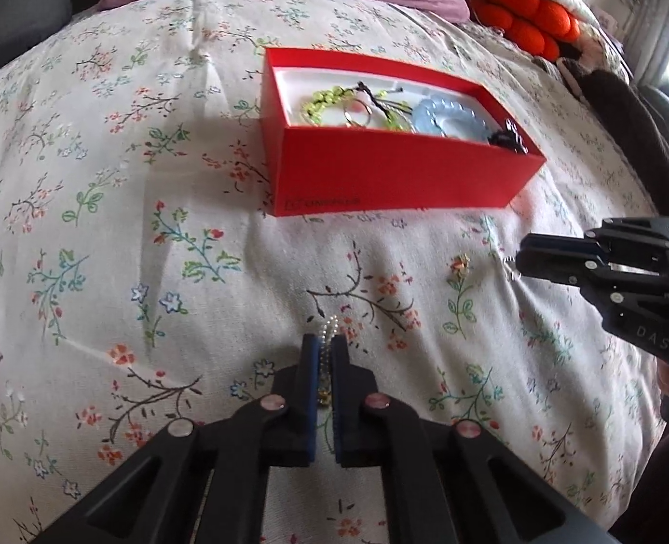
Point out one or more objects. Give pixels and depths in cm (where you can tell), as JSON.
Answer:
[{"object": "red box", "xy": [397, 169], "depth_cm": 13.9}, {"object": "small pearl chain", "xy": [330, 326]}]

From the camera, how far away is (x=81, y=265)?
0.106 meters

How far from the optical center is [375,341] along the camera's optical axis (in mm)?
130

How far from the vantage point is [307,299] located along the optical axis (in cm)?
13.1

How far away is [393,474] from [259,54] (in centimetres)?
31.0

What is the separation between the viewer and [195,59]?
199mm

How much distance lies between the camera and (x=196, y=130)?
0.163m

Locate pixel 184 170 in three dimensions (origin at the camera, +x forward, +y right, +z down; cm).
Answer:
(14.4, -8.4, -5.7)

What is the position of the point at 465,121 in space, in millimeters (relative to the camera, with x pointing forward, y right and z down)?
(186, 99, -111)

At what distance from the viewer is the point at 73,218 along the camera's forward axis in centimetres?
11.4

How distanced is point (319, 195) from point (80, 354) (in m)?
0.138

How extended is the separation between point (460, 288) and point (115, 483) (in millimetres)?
170

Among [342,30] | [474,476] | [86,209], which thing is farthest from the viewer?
[342,30]

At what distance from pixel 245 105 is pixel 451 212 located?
6.42 inches

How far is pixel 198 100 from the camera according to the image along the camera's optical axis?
0.569ft

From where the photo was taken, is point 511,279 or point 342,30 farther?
point 342,30

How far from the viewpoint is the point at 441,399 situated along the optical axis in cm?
12.3
